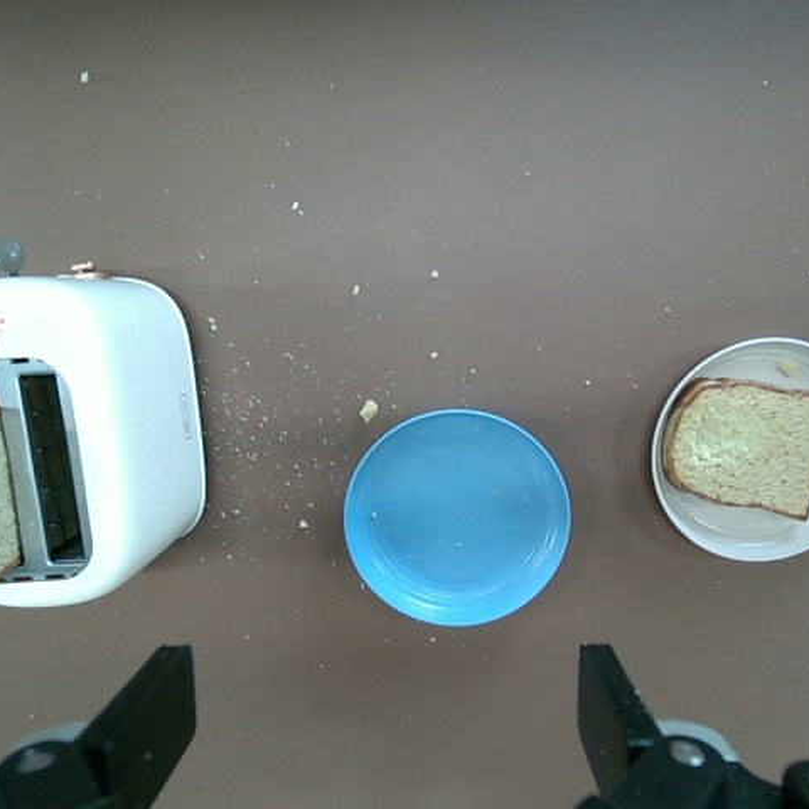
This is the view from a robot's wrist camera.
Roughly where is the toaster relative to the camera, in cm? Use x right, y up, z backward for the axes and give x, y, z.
(-22.1, 3.6, -41.1)
